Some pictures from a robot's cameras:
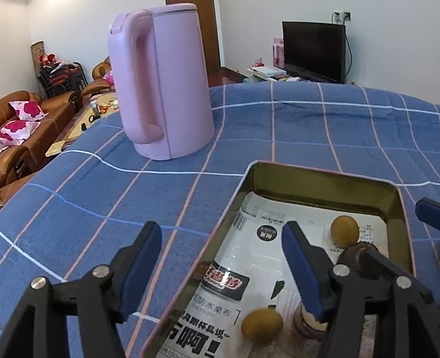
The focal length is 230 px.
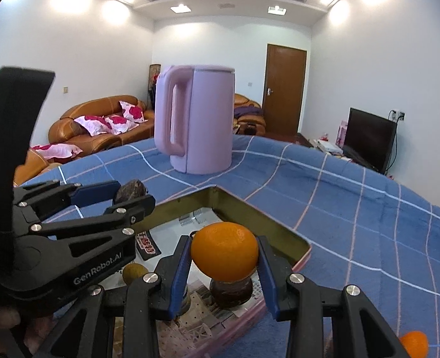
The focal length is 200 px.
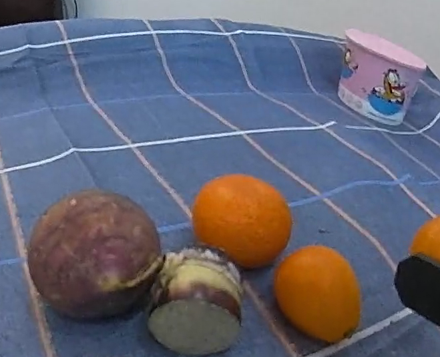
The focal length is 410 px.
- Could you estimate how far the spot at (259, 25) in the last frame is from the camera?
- Roughly 0.496 m from the viewpoint.
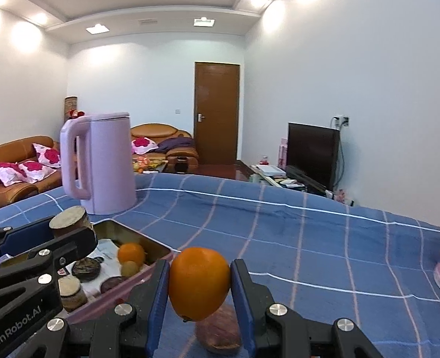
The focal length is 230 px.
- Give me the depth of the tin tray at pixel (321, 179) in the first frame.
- Close to 0.204 m.
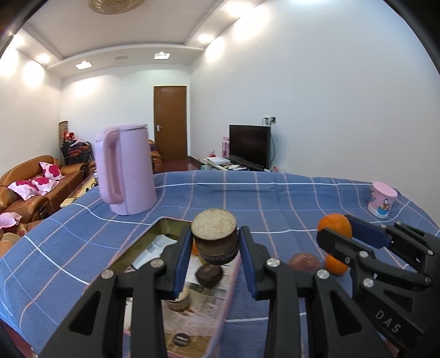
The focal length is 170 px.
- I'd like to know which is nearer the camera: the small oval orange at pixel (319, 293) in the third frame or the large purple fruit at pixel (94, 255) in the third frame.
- The large purple fruit, by the look of it.
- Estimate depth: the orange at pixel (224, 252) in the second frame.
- Its depth is about 0.095 m.
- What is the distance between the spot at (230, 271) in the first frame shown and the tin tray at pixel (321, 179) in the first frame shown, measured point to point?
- They're about 0.118 m apart.
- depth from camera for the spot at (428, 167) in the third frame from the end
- Looks like 0.364 m.
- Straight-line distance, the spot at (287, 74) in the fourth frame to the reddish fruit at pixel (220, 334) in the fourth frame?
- Best guess: 2.766 m.
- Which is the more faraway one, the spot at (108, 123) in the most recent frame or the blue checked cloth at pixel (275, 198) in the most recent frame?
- The spot at (108, 123) in the most recent frame, I'd say.
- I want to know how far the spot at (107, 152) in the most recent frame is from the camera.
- Around 0.281 m.
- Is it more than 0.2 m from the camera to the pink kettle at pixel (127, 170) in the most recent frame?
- Yes
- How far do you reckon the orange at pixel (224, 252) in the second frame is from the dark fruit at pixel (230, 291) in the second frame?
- It's about 0.066 m.
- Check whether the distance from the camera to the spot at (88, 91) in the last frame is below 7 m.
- Yes
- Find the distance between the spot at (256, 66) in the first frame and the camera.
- The camera is 2.099 m from the spot at (256, 66) in the first frame.
